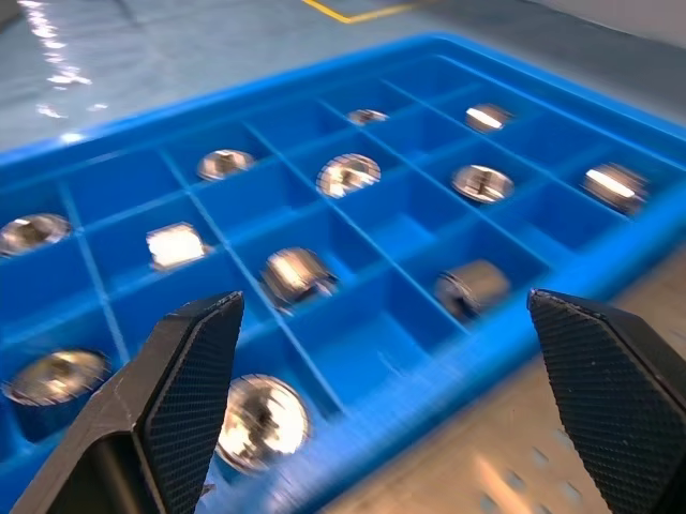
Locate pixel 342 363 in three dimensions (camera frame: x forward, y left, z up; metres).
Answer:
(0.197, -0.003, -0.050)

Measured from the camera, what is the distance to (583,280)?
0.513 feet

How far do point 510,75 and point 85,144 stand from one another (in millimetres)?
263

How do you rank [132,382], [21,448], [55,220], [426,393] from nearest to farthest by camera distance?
[132,382]
[426,393]
[21,448]
[55,220]

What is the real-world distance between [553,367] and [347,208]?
0.511 feet

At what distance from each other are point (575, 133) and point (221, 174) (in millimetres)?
214

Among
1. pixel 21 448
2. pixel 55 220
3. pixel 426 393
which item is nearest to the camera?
pixel 426 393

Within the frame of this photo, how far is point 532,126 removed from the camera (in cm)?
27.0

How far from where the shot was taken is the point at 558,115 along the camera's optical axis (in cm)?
25.8

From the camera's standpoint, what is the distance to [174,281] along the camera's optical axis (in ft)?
0.631

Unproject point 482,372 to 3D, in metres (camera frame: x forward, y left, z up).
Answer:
(0.130, -0.045, -0.035)

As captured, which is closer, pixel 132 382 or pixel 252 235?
pixel 132 382

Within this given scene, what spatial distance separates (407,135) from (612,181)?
125mm

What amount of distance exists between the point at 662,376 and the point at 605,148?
21.5 centimetres

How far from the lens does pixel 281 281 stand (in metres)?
0.206

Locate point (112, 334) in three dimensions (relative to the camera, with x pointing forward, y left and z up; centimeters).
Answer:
(18.6, 9.9, -3.4)

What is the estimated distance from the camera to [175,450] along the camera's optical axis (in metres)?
0.066

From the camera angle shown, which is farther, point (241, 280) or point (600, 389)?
point (241, 280)

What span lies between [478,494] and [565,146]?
8.34 inches

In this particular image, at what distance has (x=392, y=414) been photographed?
12.1 cm

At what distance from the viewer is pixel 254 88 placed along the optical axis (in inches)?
10.29

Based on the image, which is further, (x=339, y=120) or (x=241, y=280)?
(x=339, y=120)

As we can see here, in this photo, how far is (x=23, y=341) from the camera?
169 mm
